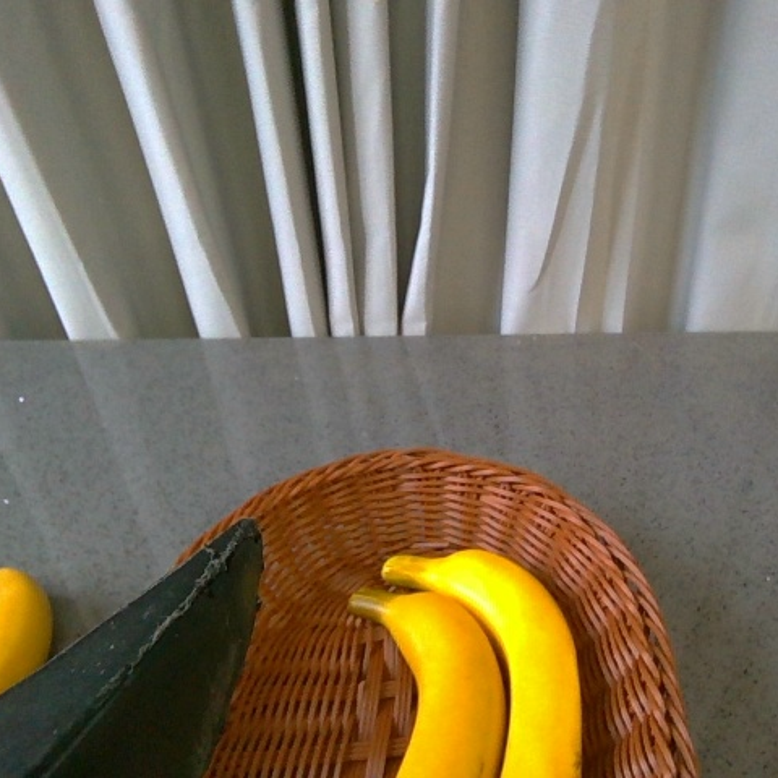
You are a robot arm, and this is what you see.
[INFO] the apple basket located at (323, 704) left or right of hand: Left
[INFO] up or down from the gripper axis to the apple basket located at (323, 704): Down
